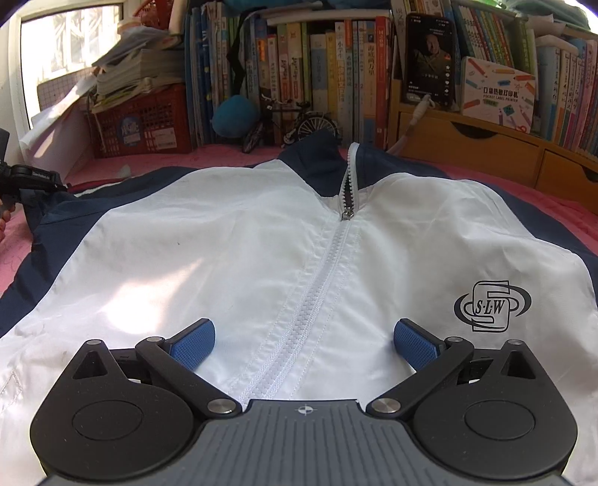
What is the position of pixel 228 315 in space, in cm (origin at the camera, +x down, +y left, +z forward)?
(3.2, 4.5, 15.7)

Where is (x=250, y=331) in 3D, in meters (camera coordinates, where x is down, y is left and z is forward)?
(0.039, 0.030, 0.149)

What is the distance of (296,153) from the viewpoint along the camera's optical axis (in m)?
0.287

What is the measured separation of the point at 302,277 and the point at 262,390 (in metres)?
0.078

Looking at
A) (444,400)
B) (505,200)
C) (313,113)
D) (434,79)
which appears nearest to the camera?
(444,400)

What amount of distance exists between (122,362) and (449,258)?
177 millimetres

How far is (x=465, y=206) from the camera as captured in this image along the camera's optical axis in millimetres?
170

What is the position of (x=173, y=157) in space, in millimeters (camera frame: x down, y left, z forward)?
(-193, 248, 465)

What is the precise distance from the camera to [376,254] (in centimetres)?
18.7

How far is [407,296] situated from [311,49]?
438 mm

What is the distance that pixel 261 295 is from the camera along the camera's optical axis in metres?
0.168

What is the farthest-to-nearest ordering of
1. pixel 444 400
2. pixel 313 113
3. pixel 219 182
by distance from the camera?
pixel 313 113
pixel 219 182
pixel 444 400

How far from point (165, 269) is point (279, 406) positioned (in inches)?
6.15

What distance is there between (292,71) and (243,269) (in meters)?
0.391

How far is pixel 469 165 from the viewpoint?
1.179 ft

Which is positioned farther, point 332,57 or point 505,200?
point 332,57

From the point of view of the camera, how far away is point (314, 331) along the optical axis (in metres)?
0.148

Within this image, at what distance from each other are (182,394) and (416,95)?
1.498ft

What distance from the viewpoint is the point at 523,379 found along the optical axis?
5.7cm

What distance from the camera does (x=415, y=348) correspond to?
4.33 inches

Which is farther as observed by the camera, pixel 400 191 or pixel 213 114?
pixel 213 114

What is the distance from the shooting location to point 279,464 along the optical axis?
0.137 ft

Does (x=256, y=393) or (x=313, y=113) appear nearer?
(x=256, y=393)
